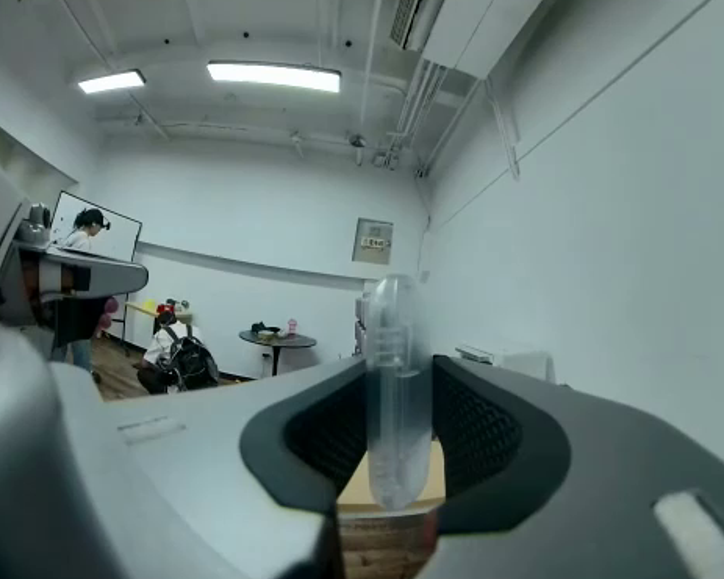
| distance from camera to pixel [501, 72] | 1.18 metres |
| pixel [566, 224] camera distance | 0.77 metres |
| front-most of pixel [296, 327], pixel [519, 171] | Pixel [519, 171] |
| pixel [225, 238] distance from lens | 2.82 metres |
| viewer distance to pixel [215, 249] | 2.81 metres |
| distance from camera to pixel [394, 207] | 2.87 metres |
